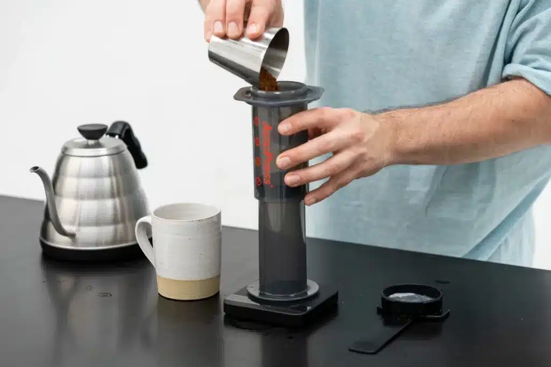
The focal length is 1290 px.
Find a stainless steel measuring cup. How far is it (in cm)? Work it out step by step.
Location: (251, 54)
Edges: (209, 59), (288, 49)
Size in the image = sqrt((288 - 209)^2 + (59 - 49)^2) = 80 px
Real size: about 10.6 cm
Distance from the camera = focal length * real size / size in the image = 1290 * 10.6 / 80 = 170.9 cm
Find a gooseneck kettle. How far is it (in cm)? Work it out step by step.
Location: (94, 196)
Edges: (77, 259), (113, 123)
Size in the image = sqrt((113 - 77)^2 + (259 - 123)^2) = 141 px
Real size: about 20.8 cm
Distance from the camera = focal length * real size / size in the image = 1290 * 20.8 / 141 = 190.3 cm
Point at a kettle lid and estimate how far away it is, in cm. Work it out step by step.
Location: (93, 142)
Edges: (63, 144), (123, 142)
Size in the image = sqrt((123 - 63)^2 + (144 - 142)^2) = 60 px
Real size: about 9.0 cm
Distance from the camera = focal length * real size / size in the image = 1290 * 9.0 / 60 = 193.5 cm
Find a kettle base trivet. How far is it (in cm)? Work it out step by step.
Location: (92, 254)
Edges: (43, 253), (142, 254)
Size in the image = sqrt((142 - 43)^2 + (254 - 253)^2) = 99 px
Real size: about 14.6 cm
Distance from the camera = focal length * real size / size in the image = 1290 * 14.6 / 99 = 190.2 cm
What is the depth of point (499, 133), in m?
1.900
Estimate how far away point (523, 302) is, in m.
1.723
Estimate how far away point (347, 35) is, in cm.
217.2
